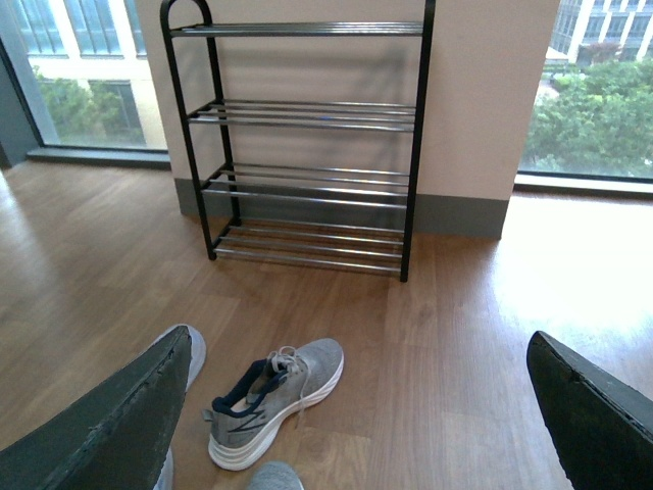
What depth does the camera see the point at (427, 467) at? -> 0.58 m
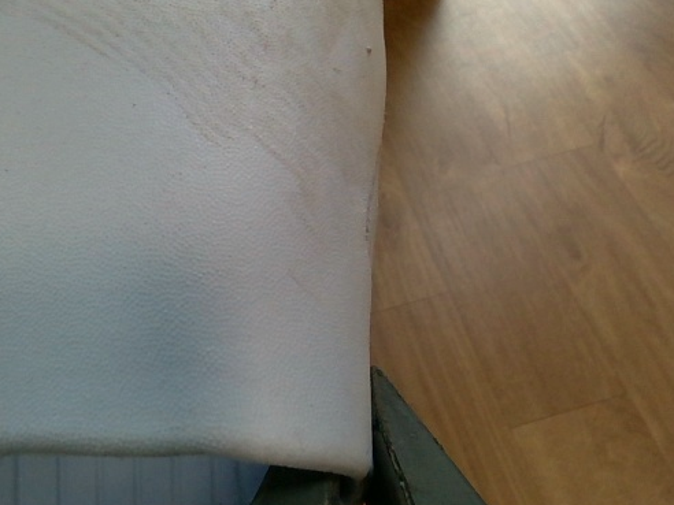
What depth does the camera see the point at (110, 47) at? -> 0.08 m
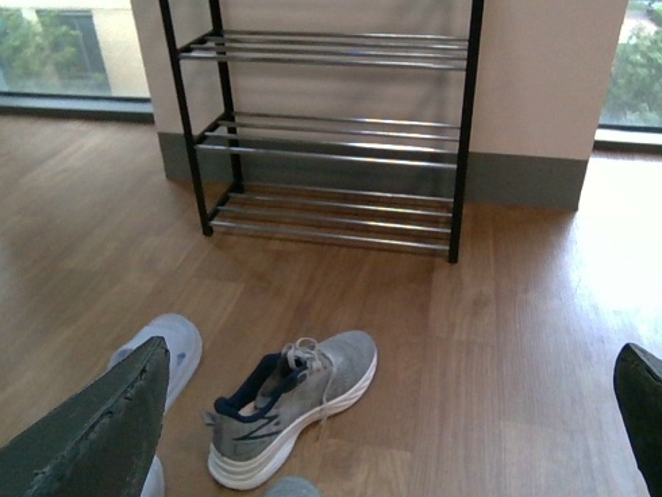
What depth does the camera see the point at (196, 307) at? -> 0.89 m
